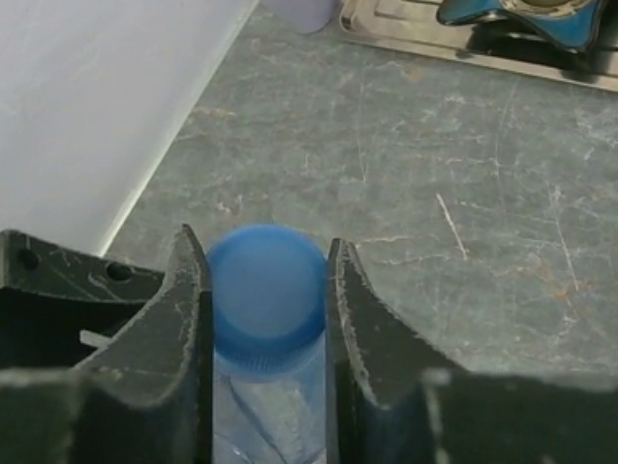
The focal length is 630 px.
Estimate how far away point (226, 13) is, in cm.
86.4
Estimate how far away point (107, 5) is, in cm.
73.6
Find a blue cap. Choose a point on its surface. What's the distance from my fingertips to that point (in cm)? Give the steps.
Where the fingertips would meet: at (280, 253), depth ≈ 14.9 cm
Blue cap: at (267, 269), depth ≈ 13.5 cm
Forward = object depth − fingertip depth = 13.5 − 14.9 = -1.4 cm
Right of the fingertips ≈ -0.2 cm
Down from the fingertips ≈ 0.2 cm
Distance = √(forward² + right² + down²) = √((-1.4)² + (-0.2)² + 0.2²) = 1.4 cm
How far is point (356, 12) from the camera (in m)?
0.70
